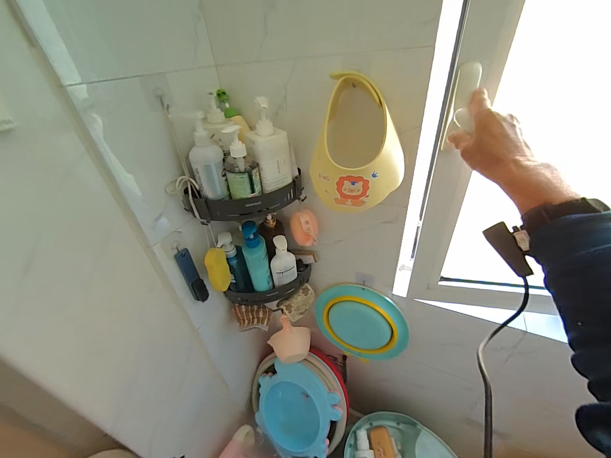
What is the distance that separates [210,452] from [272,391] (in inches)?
10.79

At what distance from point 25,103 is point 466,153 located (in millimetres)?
609

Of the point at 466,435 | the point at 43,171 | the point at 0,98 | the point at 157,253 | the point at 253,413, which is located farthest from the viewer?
the point at 253,413

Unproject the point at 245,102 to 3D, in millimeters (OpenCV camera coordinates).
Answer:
(-149, -315, 640)

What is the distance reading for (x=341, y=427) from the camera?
0.93 meters

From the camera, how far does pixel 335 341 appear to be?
0.92 m

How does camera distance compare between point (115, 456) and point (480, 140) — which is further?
point (115, 456)

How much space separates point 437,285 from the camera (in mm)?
664

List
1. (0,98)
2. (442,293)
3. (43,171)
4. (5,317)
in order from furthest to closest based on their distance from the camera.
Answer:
1. (442,293)
2. (43,171)
3. (5,317)
4. (0,98)

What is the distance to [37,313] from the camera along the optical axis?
0.39 meters

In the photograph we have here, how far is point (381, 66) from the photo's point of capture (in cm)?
46.4

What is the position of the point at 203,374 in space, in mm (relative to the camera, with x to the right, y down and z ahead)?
(-315, 450, 793)

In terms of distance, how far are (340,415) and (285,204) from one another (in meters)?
0.76

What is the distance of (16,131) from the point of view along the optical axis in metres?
0.34

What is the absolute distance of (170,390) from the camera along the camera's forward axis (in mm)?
674

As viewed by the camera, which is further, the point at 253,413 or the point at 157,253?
the point at 253,413

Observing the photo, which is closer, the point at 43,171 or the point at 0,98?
the point at 0,98

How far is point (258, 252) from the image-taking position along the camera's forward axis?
669mm

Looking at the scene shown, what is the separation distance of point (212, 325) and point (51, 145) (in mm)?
578

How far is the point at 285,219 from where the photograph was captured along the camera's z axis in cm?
77.4

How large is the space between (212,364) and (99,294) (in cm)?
47.5

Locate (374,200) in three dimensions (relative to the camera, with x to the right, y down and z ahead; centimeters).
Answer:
(13.7, -5.6, 50.8)

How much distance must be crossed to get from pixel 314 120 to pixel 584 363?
59.0 cm
